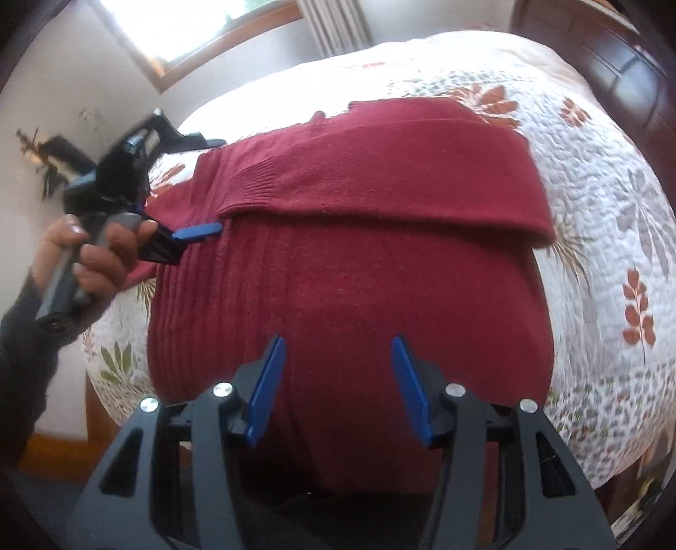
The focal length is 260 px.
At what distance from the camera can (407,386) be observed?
94 millimetres

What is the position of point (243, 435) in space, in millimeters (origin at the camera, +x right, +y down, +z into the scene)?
(-30, 49, 65)

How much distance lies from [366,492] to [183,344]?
0.271 m

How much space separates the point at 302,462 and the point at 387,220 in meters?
0.260

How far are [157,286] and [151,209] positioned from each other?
0.180 metres

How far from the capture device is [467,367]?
0.180 metres

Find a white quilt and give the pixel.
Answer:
[601,221]

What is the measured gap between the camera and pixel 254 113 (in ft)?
2.843

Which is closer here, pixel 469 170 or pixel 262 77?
pixel 469 170

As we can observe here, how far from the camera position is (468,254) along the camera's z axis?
20.3 cm

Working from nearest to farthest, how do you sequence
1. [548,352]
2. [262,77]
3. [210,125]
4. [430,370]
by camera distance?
[430,370], [548,352], [210,125], [262,77]

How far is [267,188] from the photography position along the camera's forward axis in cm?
25.6

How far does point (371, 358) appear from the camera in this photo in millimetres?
191

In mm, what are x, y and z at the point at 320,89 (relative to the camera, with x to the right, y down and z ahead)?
(-73, -702, 785)

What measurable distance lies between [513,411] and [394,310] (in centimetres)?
13.6

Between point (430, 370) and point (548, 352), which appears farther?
point (548, 352)

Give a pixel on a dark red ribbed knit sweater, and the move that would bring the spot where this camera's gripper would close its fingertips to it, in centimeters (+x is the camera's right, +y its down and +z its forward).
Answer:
(347,270), offset (0.5, -4.2, 8.1)

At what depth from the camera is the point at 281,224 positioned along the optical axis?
23.7 cm

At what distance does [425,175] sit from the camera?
0.752 feet
